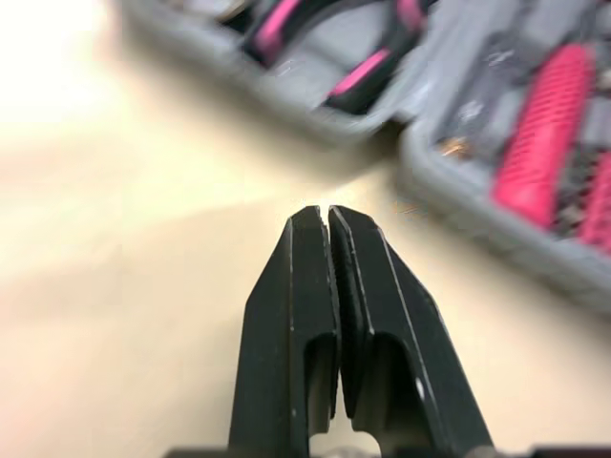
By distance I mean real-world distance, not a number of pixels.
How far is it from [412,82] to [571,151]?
0.215 ft

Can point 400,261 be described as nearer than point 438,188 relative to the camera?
Yes

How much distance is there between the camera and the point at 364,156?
0.134 m

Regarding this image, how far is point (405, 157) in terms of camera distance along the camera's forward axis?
127 millimetres

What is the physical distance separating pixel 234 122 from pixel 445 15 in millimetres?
103

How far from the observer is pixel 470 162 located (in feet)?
0.418

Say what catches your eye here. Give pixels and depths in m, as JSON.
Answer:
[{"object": "tool case", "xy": [496, 239], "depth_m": 0.122}]

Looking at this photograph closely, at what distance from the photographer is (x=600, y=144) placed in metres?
0.140

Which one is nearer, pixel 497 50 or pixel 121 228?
pixel 121 228

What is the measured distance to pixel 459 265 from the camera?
12.1 cm

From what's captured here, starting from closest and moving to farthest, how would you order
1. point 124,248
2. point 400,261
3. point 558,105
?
point 400,261, point 124,248, point 558,105

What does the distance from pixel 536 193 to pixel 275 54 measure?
0.103 m

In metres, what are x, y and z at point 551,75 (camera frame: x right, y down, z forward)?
(0.103, -0.064, 0.155)

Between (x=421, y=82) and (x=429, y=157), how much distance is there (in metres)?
0.036

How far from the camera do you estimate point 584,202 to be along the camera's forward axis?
0.427 ft

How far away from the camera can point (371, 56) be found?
0.143 meters

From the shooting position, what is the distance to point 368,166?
0.133 metres

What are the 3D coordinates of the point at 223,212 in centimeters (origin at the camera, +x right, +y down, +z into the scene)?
(-2.6, -0.5, 11.8)
